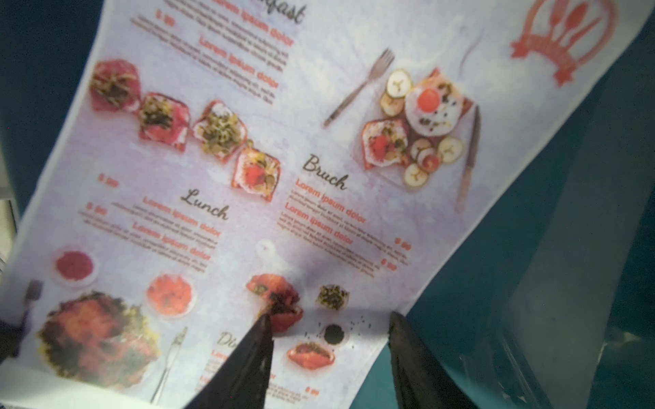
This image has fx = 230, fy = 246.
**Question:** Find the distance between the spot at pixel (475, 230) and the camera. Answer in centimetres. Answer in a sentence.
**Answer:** The spot at pixel (475, 230) sits about 8cm away.

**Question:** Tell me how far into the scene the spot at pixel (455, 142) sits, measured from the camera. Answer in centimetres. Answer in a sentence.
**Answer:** I'd say 7cm.

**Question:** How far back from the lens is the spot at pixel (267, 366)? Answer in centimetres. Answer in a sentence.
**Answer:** That's 9cm.

